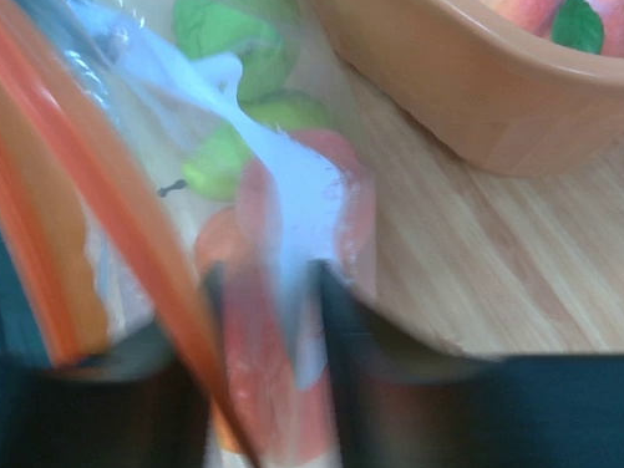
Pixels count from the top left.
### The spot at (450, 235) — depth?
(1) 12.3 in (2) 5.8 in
(1)

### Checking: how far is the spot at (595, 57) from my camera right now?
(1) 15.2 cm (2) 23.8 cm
(1)

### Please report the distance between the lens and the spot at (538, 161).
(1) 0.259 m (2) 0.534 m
(1)

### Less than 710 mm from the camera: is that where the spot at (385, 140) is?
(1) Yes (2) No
(1)

